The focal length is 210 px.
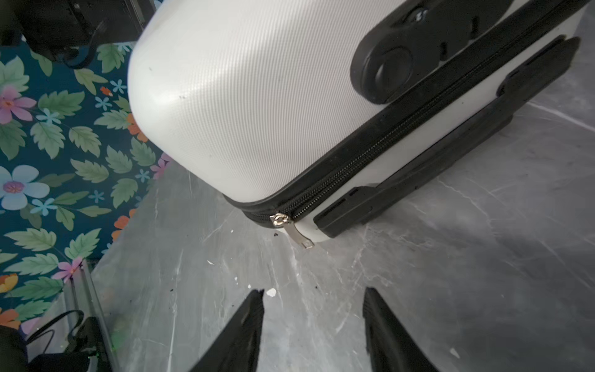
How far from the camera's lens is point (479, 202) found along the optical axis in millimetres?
189

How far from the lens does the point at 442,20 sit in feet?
0.306

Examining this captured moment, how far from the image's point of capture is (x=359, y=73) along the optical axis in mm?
97

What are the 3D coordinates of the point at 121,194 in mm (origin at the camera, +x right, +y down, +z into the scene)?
(-518, 38, 563)

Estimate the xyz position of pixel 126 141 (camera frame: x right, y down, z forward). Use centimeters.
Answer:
(-49.5, -9.6, 55.5)

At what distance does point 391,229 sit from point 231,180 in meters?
0.164

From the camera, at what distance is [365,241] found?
8.66 inches

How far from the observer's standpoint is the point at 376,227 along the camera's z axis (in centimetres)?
22.2

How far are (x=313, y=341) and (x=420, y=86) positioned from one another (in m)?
0.220

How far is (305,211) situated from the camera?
153 millimetres

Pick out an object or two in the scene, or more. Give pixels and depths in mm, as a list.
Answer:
- black handle (434, 154): 155 mm

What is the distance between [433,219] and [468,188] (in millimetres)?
42

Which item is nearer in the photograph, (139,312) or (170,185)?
(139,312)

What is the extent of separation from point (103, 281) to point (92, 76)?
0.436 meters

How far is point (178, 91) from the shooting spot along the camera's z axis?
0.092 m

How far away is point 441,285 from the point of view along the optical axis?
0.571ft

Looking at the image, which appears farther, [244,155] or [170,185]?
[170,185]

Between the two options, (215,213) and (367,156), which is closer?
(367,156)
